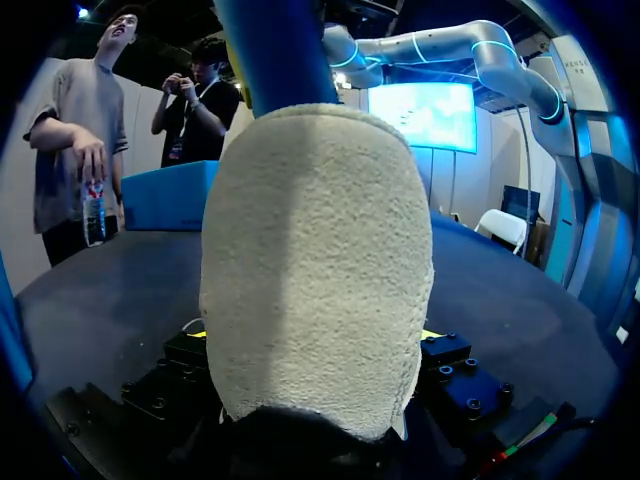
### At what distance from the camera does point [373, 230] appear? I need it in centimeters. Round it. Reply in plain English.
Seen from the camera, point [373, 230] lies at a depth of 5 centimeters.

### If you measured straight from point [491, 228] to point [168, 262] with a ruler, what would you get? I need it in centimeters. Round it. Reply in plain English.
Measured in 3D, the distance from point [491, 228] to point [168, 262] is 150 centimeters.

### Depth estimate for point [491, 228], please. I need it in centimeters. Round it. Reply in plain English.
From the viewpoint of this photo, point [491, 228] is 99 centimeters away.

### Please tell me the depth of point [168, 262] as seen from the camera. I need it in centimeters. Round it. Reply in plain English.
In camera coordinates, point [168, 262] has a depth of 24 centimeters.

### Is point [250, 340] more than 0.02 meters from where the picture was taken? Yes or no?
Yes.

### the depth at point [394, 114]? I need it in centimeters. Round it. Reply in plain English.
Measured from the camera, point [394, 114] is 164 centimeters away.

